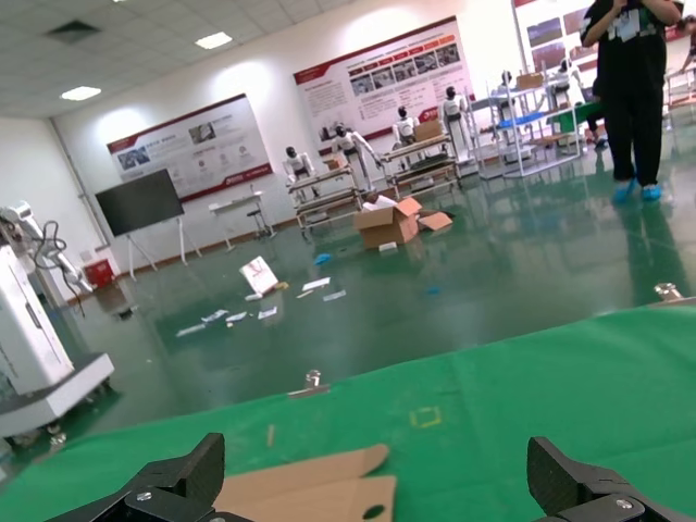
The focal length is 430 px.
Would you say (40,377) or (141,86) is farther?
(141,86)

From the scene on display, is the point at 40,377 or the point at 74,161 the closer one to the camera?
the point at 40,377

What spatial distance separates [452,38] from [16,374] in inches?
264.31

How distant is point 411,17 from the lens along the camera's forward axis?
6450mm

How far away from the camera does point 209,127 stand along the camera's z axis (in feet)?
23.284

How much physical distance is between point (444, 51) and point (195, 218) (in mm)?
4913

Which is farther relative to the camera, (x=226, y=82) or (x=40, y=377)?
(x=226, y=82)

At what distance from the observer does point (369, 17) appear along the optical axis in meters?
6.485

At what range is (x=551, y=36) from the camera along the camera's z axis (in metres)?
6.238

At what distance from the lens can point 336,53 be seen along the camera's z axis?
6.658m

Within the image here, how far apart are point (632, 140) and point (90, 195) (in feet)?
26.238

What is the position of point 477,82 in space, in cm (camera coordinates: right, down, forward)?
(197.4, -281.1, 655.2)

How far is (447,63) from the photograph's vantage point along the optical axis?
6.553 metres

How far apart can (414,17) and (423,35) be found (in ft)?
0.942

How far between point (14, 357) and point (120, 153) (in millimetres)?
5613

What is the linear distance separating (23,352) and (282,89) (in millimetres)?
5539

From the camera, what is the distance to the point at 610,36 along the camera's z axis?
117.18 inches

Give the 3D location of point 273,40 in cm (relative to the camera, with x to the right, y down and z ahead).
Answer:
(-121.8, -353.9, 671.4)

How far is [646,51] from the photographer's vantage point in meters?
2.877

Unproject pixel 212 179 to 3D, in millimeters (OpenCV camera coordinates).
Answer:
(-2361, -1438, 7296)

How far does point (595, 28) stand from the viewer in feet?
9.787
